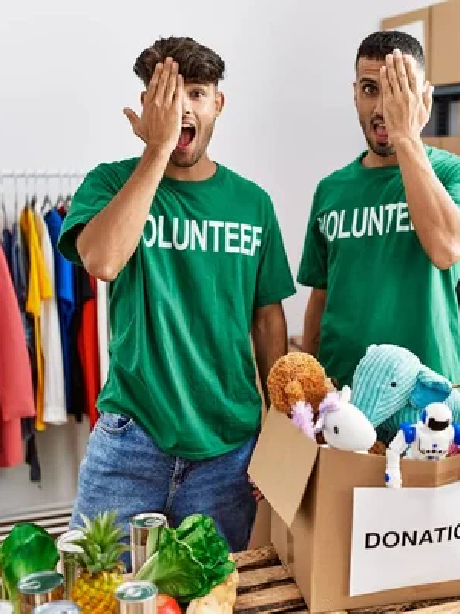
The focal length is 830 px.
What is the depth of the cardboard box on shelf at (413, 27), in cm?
352.3
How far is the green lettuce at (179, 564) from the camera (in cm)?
116.2
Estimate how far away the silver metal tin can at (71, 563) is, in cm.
115.9
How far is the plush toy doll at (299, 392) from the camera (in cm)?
129.6
